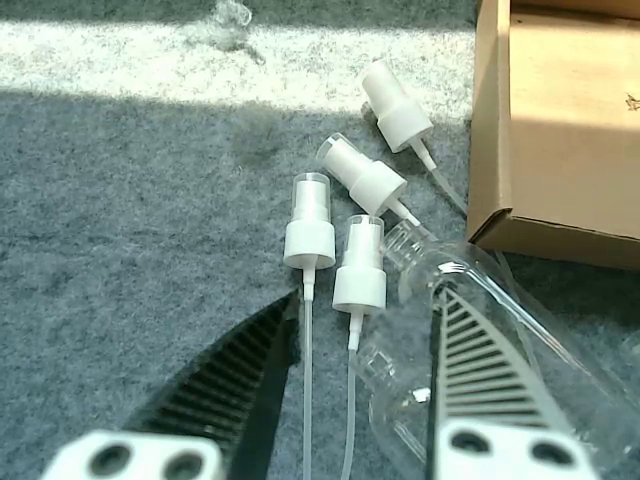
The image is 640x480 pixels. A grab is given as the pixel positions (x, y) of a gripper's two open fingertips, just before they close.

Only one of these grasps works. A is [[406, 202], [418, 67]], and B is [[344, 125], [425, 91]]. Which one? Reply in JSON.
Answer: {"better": "B", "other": "blocked"}

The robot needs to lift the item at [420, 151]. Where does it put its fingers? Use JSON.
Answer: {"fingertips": [[361, 141], [434, 115]]}

